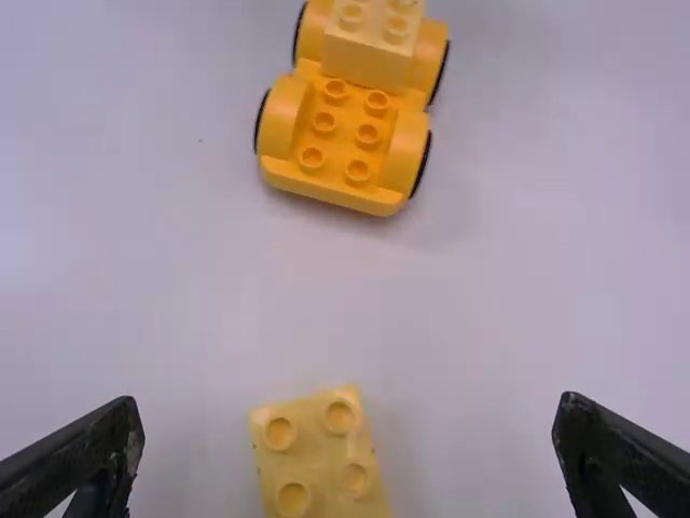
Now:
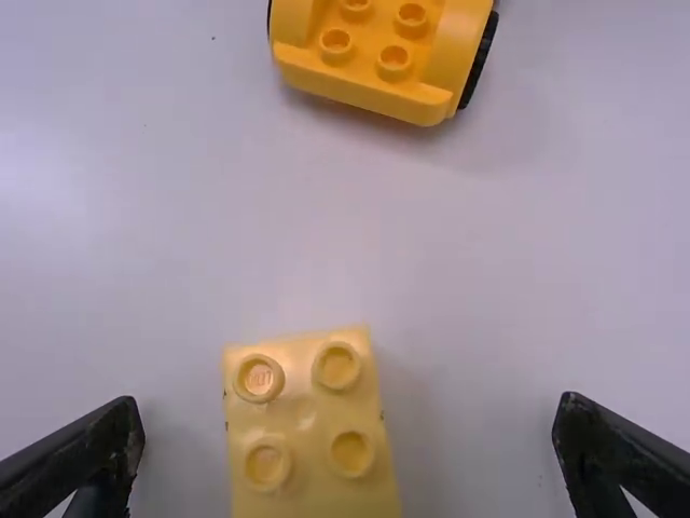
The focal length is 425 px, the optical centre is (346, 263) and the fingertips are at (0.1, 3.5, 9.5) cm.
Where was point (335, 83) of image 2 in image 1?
[312, 187]
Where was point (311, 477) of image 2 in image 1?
[325, 502]
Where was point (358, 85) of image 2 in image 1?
[331, 190]
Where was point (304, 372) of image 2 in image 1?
[313, 424]
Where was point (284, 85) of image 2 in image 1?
[264, 181]
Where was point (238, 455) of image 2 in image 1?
[271, 493]
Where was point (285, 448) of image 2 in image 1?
[306, 483]
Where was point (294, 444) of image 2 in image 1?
[312, 479]
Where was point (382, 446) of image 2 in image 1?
[375, 472]
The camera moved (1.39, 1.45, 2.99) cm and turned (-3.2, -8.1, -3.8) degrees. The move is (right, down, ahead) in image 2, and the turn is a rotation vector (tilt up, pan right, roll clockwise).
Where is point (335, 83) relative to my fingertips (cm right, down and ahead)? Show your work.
Match in image 1: (312, 187)
Lens distortion: small
Without the rotation = (312, 187) rotated by (3.2, 8.1, 3.8) degrees = (378, 162)
Parallax in y = 162 - 83 = 79 px
Pixels from centre = 162 - 263 = -101 px
Depth = (focal length × move down - pixels from centre × move ahead) / parallax = (425 × 1.45 - (-101) × 2.99) / 79 = (616.25 - (-301.99)) / 79 = 918.24 / 79 = 11.6 cm
Right of the camera = (x - centre x) × depth / focal length = (335 - 346) × 11.6 / 425 = -0.3 cm
Down from the camera = (y - centre y) × depth / focal length = (83 - 263) × 11.6 / 425 = -4.9 cm
Offset = (right, down, depth) - fingertips = (-0.3, -4.9, 11.6) - (0.1, 3.5, 9.5) = (-0.4, -8.4, 2.1) cm
Would closing now pinch that exact spot? no
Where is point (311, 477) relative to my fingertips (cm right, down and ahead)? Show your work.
Match in image 1: (325, 502)
Lens distortion: small
Without the rotation = (325, 502) rotated by (3.2, 8.1, 3.8) degrees = (370, 472)
Parallax in x = 370 - 311 = 59 px
Pixels from centre = 370 - 346 = 24 px
Depth = (focal length × move right - pixels from centre × move ahead) / parallax = (425 × 1.39 - 24 × 2.99) / 59 = (590.75 - 71.76) / 59 = 518.99 / 59 = 8.8 cm
Right of the camera = (x - centre x) × depth / focal length = (311 - 346) × 8.8 / 425 = -0.7 cm
Down from the camera = (y - centre y) × depth / focal length = (477 - 263) × 8.8 / 425 = 4.4 cm
Offset = (right, down, depth) - fingertips = (-0.7, 4.4, 8.8) - (0.1, 3.5, 9.5) = (-0.8, 0.9, -0.7) cm
Would closing now pinch that exact spot? yes
